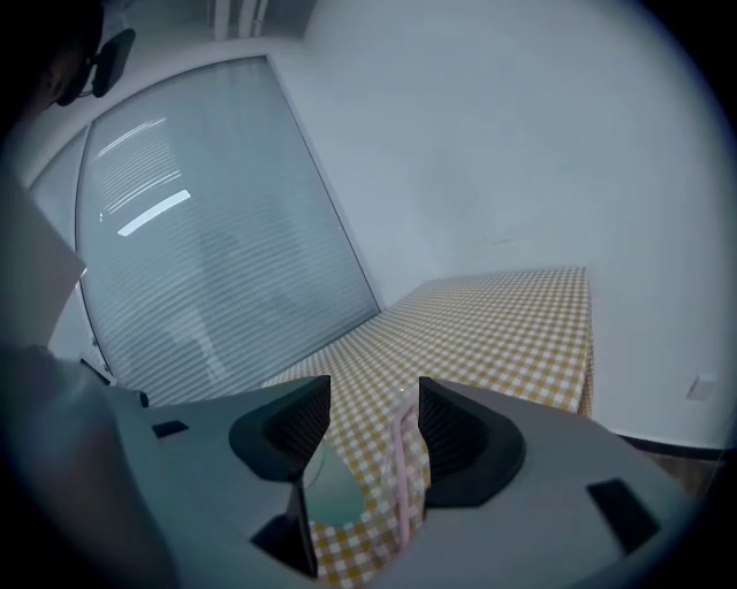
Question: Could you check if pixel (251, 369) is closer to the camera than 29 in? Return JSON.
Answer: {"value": true}

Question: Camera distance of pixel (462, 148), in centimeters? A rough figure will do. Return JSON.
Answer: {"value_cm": 36}

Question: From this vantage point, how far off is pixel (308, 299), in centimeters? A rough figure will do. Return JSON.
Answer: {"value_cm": 57}

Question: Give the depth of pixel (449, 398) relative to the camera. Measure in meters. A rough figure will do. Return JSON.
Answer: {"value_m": 0.07}

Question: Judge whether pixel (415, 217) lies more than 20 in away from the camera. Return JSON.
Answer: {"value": true}

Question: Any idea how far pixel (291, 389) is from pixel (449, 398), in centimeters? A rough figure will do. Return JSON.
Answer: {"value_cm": 7}

